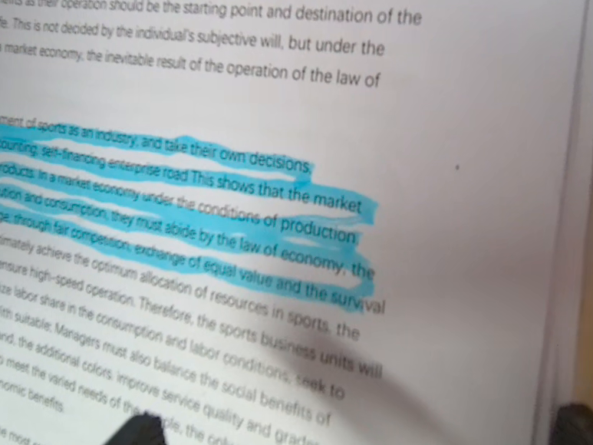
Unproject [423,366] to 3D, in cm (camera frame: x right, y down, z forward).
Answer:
(2.7, 2.7, 10.9)

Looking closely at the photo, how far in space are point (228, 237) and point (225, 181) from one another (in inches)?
0.49

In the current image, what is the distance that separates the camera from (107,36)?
5.29 inches

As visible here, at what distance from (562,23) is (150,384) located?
12.3cm

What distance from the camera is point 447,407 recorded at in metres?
0.11

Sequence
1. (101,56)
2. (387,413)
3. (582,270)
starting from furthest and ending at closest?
(101,56) > (387,413) > (582,270)

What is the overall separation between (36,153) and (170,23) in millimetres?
54

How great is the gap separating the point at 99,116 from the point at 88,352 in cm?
5.9

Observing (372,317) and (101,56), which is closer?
(372,317)

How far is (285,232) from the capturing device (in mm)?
119

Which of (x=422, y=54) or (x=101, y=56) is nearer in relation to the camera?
(x=422, y=54)

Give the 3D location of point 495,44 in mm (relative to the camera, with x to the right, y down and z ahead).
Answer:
(39, -32, 93)

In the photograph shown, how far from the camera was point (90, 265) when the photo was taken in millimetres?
145

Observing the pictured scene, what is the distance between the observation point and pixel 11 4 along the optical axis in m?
0.15

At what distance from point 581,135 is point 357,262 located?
0.05 meters

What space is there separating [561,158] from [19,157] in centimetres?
14.0

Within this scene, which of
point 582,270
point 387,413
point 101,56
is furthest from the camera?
point 101,56

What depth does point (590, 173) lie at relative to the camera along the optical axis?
8.9cm

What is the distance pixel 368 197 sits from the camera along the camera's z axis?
0.11 metres

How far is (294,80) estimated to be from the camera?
113 mm

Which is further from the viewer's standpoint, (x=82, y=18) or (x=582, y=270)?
(x=82, y=18)

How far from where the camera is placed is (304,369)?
121mm

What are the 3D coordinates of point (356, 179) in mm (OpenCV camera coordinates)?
(13, -9, 110)
